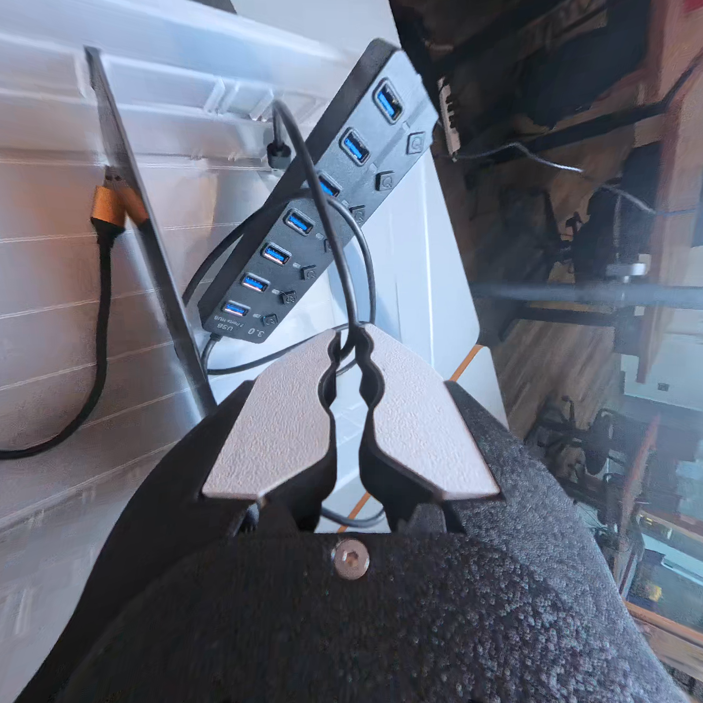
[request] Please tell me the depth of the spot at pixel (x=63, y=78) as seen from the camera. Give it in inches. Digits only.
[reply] 4.2
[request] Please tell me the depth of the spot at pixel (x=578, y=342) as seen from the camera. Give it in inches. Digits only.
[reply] 123.8
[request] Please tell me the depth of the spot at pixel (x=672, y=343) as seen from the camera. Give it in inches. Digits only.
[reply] 157.0
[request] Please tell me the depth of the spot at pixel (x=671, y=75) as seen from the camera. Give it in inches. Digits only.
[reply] 34.7
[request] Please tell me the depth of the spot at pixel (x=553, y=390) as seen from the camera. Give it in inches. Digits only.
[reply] 115.0
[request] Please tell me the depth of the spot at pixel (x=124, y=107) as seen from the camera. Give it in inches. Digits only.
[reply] 5.0
